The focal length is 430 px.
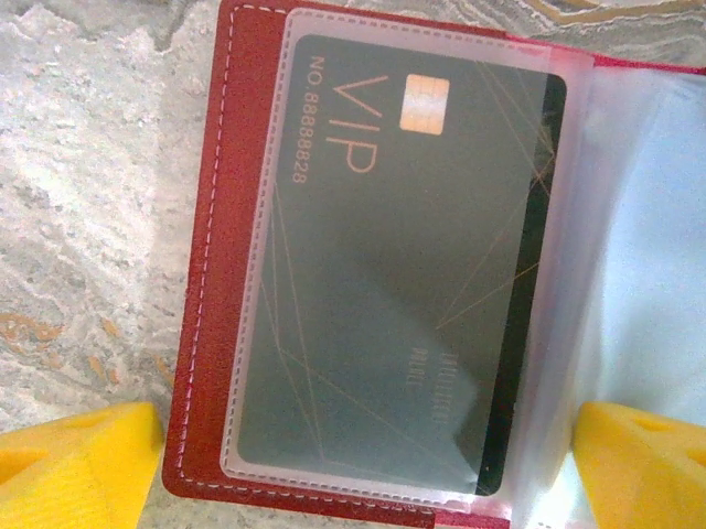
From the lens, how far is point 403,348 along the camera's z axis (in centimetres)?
8.6

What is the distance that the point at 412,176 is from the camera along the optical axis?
8.5 centimetres

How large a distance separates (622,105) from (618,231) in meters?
0.027

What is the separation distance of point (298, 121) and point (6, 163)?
6.6cm

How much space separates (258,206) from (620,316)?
0.258 ft

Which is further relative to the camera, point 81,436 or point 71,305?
point 71,305

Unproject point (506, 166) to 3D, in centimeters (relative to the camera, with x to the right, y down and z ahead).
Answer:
(2.9, -1.9, 8.5)

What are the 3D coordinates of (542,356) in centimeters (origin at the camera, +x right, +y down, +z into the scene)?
(3.7, 1.9, 8.8)

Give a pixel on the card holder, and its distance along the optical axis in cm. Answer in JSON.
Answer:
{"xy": [211, 277], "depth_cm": 8.7}

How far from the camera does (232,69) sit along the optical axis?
8.6 centimetres

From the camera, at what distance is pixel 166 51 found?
9.4 cm

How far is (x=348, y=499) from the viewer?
0.088 meters

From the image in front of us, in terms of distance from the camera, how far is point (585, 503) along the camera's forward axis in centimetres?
9.4

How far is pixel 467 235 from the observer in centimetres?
8.6

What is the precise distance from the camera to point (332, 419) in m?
0.086
